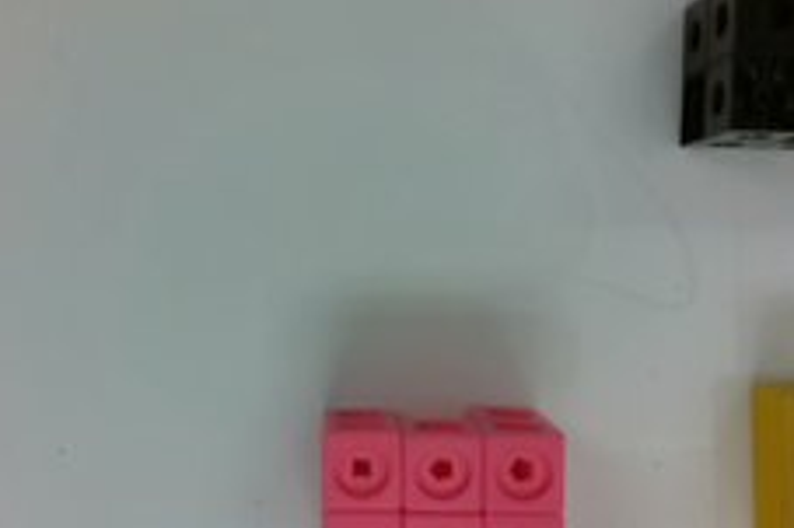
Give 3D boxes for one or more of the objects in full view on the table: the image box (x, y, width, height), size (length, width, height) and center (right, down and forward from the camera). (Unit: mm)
pink cube block: [469, 409, 98, 102]; [21, 19, 39]; [29, 49, 280] mm
pink cube block: [322, 409, 80, 102]; [21, 19, 38]; [-10, 49, 278] mm

